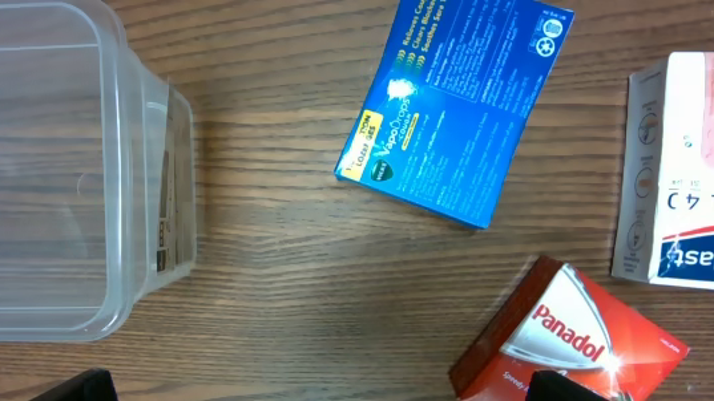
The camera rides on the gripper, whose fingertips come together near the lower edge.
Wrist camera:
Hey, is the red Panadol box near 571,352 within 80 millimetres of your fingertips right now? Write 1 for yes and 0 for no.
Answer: 0
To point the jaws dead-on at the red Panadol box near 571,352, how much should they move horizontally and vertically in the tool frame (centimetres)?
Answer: 12.5 centimetres to the right / 6.7 centimetres down.
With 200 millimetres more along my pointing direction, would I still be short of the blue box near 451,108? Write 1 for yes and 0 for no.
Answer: 0
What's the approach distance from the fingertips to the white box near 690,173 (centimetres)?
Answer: 11.6 centimetres.
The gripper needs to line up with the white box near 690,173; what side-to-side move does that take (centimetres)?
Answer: 16.9 centimetres to the right.
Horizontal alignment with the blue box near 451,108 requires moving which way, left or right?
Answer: Right.
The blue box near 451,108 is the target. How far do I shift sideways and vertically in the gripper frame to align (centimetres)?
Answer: 6.6 centimetres to the right / 4.1 centimetres up.
